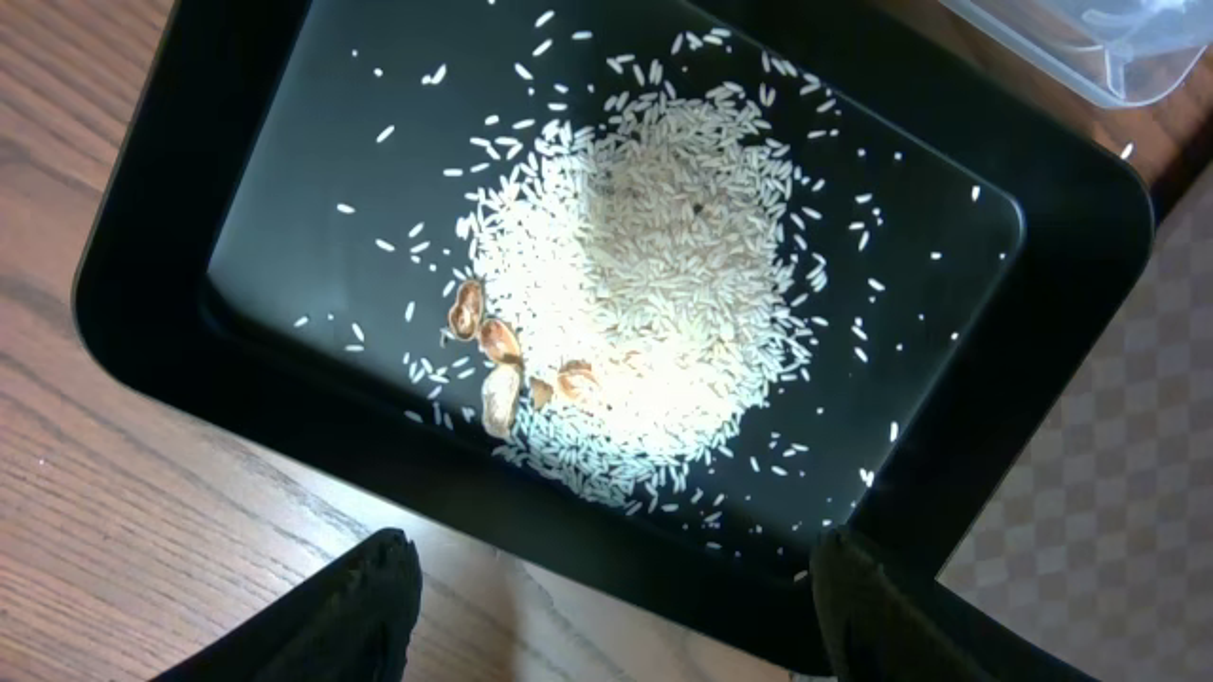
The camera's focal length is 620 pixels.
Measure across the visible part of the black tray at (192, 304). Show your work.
Real span ≈ 26.8 cm
Edges: (157, 61), (1035, 424)
Span in the image = √((1035 − 157)² + (424 − 61)²) = 950 px
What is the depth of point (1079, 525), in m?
0.244
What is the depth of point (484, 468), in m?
0.219
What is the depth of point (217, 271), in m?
0.204
